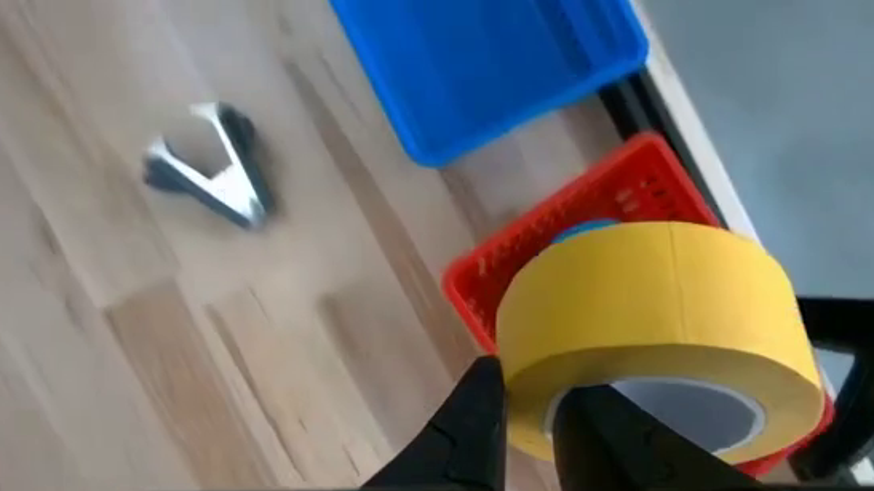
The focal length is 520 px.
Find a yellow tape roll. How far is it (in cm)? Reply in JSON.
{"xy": [651, 306], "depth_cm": 8.2}
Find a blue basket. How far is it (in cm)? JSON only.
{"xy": [476, 63], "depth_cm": 26.1}
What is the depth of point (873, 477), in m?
0.277
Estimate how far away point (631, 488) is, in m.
0.059
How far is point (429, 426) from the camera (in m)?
0.074
